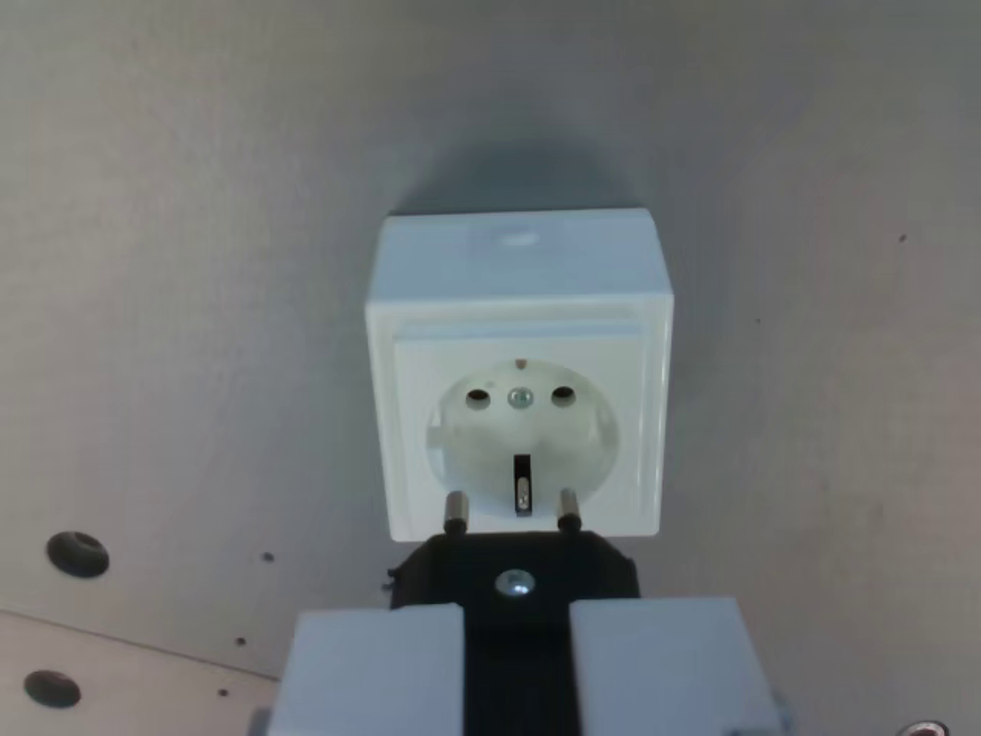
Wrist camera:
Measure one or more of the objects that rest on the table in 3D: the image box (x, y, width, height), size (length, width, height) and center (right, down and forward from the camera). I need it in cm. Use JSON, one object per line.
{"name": "white power socket", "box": [366, 209, 307, 332], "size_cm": [5.9, 5.9, 4.9], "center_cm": [0.7, -0.1, 21.0]}

